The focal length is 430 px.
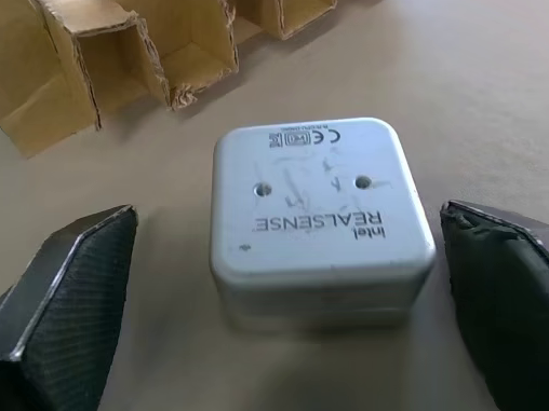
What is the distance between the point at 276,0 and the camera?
134mm

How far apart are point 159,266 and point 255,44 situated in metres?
0.096

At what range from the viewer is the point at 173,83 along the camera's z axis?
0.130 metres

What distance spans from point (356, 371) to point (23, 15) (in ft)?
0.396

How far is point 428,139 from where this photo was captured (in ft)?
0.416

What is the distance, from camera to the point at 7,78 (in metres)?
0.112

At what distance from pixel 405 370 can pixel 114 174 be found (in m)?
0.091

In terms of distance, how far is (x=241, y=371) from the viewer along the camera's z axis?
88mm

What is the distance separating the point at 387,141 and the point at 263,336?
5.0 centimetres

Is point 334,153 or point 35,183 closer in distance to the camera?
point 334,153

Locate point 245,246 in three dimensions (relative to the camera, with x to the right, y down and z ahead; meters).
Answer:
(-0.005, 0.007, 0.078)

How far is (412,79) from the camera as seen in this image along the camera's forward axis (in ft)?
0.472

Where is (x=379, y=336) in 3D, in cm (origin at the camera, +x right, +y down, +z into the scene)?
(2.2, 2.8, 9.4)

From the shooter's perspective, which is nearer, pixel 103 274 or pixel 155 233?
pixel 103 274

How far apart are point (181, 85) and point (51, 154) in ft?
0.150

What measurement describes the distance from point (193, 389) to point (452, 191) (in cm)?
8.1

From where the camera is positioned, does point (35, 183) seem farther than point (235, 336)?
Yes

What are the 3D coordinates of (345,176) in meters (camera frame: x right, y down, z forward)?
(0.014, -0.006, 0.088)

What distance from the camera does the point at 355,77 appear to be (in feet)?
0.480

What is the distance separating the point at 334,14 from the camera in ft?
0.556

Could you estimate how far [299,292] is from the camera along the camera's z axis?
3.09 inches
